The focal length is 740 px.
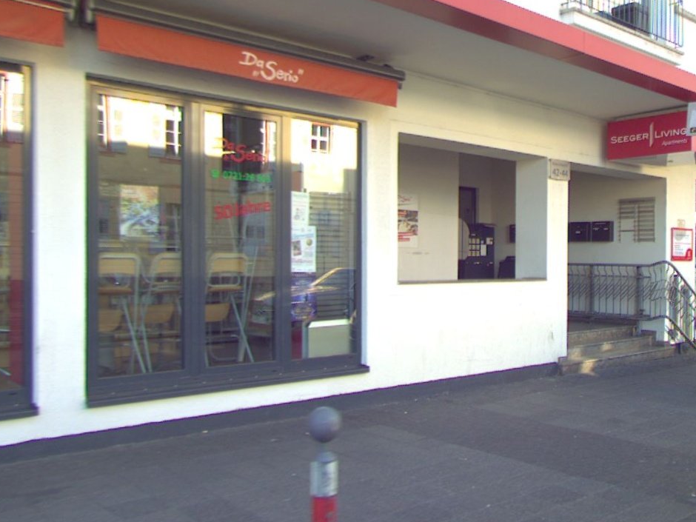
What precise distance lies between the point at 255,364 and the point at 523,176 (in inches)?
180

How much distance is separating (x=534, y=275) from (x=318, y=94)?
364 centimetres

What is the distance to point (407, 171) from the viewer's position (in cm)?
1030

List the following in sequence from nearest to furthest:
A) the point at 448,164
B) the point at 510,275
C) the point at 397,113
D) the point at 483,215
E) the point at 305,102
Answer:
the point at 305,102 < the point at 397,113 < the point at 510,275 < the point at 448,164 < the point at 483,215

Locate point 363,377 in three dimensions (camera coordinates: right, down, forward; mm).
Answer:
(162, 1105, 7228)

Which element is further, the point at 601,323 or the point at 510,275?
the point at 601,323

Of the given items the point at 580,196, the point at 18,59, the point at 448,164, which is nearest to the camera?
the point at 18,59

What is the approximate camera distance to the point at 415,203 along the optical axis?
10.4m

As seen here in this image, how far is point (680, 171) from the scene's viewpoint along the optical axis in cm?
1116

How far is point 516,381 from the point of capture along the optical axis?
835 centimetres

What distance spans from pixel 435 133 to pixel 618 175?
199 inches

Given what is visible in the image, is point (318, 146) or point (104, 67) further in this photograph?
point (318, 146)

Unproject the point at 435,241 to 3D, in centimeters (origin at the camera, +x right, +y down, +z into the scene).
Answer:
(128, -27, 1061)

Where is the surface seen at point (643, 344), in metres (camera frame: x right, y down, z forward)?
(4.40, 1.20, 10.59)

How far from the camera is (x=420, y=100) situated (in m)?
7.68

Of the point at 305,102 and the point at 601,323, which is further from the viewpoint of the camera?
the point at 601,323

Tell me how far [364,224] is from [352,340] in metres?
1.13

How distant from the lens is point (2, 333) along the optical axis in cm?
538

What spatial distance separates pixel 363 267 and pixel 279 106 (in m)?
1.69

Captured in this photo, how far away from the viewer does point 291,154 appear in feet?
23.3

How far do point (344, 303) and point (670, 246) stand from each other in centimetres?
622

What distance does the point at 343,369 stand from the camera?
704 centimetres

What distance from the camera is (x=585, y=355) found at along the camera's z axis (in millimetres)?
9676
